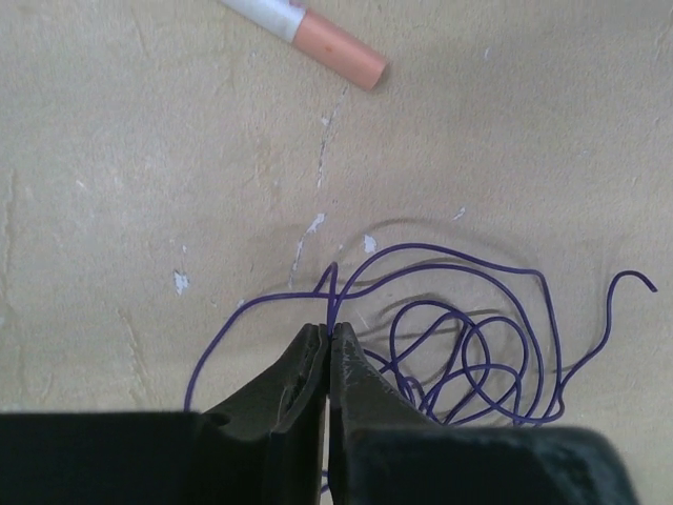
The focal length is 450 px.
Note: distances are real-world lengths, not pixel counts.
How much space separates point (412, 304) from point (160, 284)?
96 millimetres

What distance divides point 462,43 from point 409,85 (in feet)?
0.079

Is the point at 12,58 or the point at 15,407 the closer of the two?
the point at 12,58

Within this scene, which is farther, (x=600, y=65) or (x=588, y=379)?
(x=588, y=379)

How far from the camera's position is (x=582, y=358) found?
0.196m

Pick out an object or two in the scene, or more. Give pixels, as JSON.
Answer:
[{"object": "purple cable", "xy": [449, 347]}]

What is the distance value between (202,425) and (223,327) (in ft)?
0.471

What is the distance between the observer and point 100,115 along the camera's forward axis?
153 millimetres

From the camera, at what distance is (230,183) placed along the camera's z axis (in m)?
0.163

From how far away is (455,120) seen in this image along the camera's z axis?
166 mm

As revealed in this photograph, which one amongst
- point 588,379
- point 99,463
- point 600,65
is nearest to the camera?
point 99,463

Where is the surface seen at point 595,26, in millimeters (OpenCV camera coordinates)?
(97, -84, 165)

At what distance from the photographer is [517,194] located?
0.175 metres

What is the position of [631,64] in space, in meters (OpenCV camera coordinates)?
(0.114, -0.073, 0.169)

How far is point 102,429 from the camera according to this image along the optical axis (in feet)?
0.108

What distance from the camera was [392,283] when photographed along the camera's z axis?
17.8 cm

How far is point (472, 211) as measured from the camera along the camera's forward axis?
175mm

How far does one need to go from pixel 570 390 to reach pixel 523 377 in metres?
0.026
